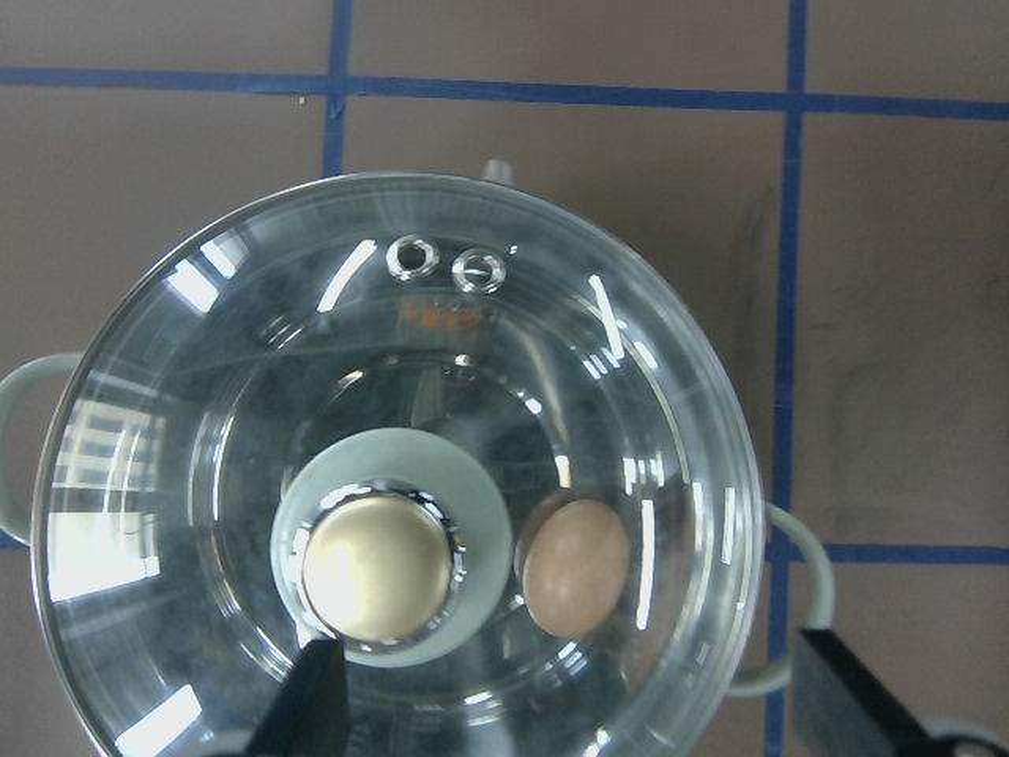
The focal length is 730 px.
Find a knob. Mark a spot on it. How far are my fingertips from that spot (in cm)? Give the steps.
Where the fingertips would meet: pixel (563, 647), depth ~ 16.0 cm
Knob: pixel (379, 568), depth ~ 18.2 cm
Ahead = object depth - fingertip depth = 18.2 - 16.0 = 2.2 cm
Right of the fingertips ~ -4.4 cm
Down from the fingertips ~ -1.1 cm
Distance = sqrt(ahead**2 + right**2 + down**2) = sqrt(2.2**2 + (-4.4)**2 + (-1.1)**2) = 5.0 cm
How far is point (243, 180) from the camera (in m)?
0.374
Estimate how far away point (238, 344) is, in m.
0.264
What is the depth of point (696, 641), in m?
0.255
